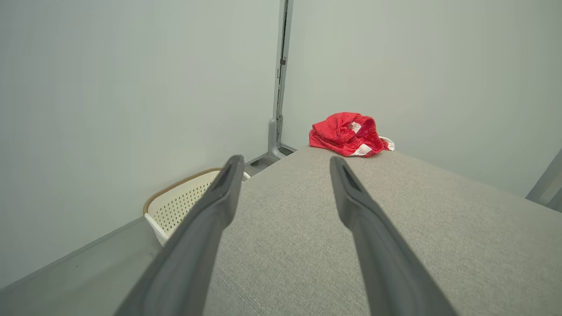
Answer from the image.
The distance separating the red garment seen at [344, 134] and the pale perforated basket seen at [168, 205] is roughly 55 cm.
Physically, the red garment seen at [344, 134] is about 17 cm in length.
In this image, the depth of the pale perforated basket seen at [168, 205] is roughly 64 cm.
